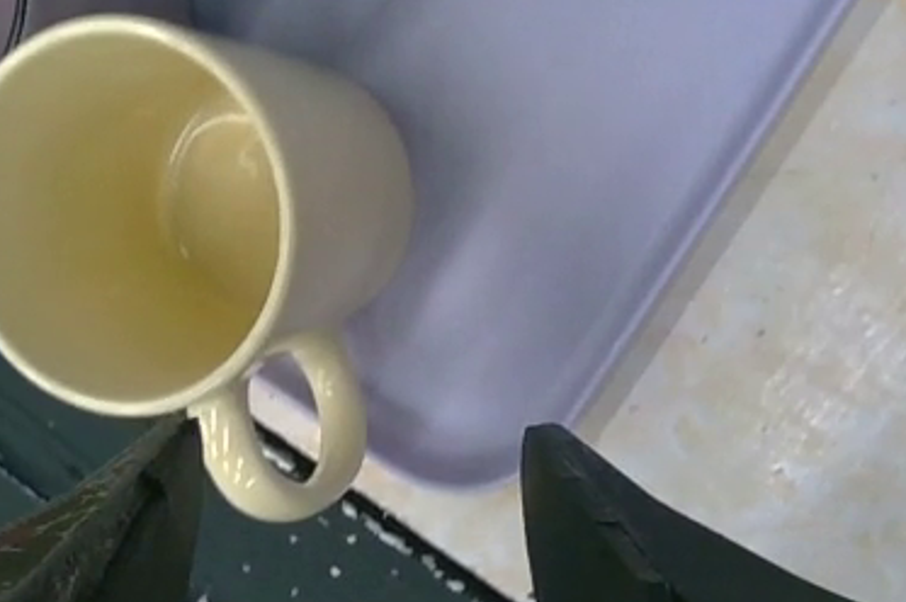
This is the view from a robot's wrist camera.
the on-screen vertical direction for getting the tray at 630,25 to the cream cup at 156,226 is down
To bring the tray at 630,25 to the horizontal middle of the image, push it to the left.
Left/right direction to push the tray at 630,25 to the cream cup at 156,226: left.
